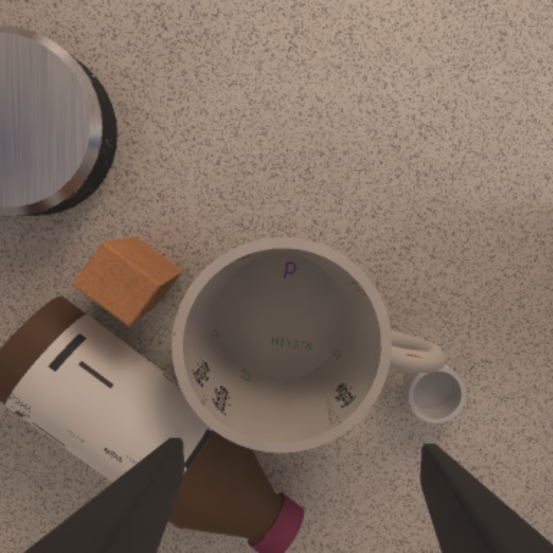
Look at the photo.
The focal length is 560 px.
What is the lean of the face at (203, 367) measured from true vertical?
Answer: 5°
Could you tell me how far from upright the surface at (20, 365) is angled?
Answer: 85°
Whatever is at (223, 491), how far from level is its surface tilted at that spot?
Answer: 31°
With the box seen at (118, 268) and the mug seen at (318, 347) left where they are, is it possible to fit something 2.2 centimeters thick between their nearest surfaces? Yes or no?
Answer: no
